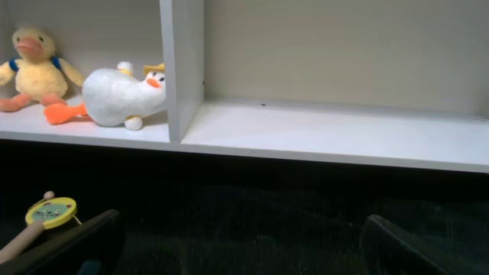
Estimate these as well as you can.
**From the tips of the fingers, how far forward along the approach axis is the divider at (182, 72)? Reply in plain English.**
Along the gripper's pointing direction, the divider at (182, 72) lies ahead of the fingertips by 22.8 cm.

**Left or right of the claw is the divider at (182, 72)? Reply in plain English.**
Relative to my fingers, the divider at (182, 72) is on my left.

